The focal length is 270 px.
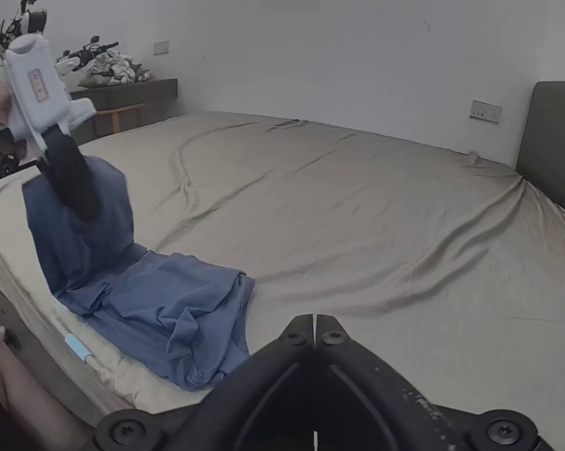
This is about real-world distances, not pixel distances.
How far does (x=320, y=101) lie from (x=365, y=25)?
49.7cm

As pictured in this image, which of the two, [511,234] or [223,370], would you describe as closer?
[223,370]

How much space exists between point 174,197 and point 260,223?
23.9cm

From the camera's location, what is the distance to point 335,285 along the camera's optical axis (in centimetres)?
39.5

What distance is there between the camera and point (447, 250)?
18.35 inches

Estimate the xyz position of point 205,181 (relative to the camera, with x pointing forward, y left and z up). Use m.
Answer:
(0.708, 0.208, 0.115)

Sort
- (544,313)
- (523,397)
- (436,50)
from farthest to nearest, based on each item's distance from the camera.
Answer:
1. (436,50)
2. (544,313)
3. (523,397)

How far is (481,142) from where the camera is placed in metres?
1.131

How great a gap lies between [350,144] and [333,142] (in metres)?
0.078

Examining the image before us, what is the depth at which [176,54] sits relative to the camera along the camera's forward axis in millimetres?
1607

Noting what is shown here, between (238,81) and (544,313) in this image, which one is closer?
(544,313)

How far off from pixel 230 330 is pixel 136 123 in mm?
1918

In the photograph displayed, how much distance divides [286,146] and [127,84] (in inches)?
46.15

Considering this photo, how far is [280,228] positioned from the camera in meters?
0.529

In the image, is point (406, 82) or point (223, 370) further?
point (406, 82)

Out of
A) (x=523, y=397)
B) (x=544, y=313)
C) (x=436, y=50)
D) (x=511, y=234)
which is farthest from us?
(x=436, y=50)

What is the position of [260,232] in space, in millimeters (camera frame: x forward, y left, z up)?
(514, 41, -13)

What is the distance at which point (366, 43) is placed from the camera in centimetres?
114.4

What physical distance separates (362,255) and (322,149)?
65.8cm

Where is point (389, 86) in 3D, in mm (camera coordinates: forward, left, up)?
(1209, -544, 720)

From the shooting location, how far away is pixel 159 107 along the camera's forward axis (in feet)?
6.099

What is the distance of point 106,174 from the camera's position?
11.39 inches

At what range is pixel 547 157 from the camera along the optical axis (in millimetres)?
749
